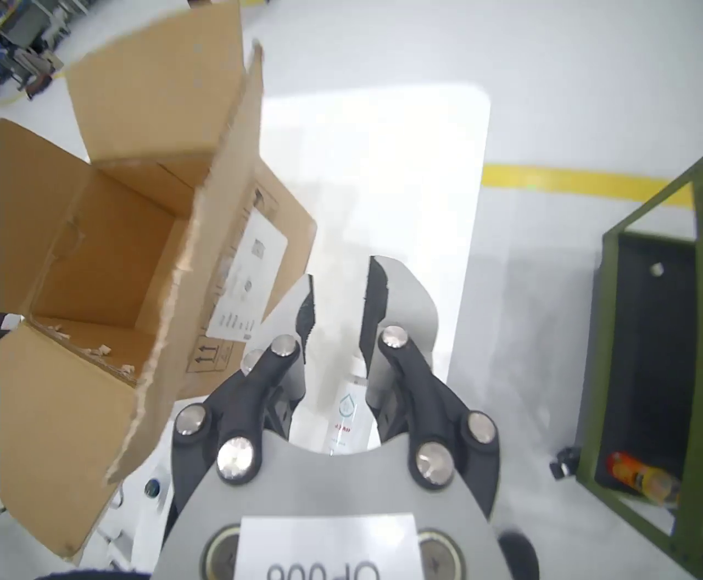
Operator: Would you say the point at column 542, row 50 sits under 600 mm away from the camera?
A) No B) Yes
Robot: A) No
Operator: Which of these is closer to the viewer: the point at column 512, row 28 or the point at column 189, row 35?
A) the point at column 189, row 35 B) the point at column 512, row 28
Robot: A) the point at column 189, row 35
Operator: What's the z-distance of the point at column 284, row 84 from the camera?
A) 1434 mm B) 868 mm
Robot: A) 1434 mm
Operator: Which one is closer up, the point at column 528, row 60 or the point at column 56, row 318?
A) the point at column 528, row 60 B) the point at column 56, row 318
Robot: B) the point at column 56, row 318
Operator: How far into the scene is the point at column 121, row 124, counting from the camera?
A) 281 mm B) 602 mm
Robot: A) 281 mm
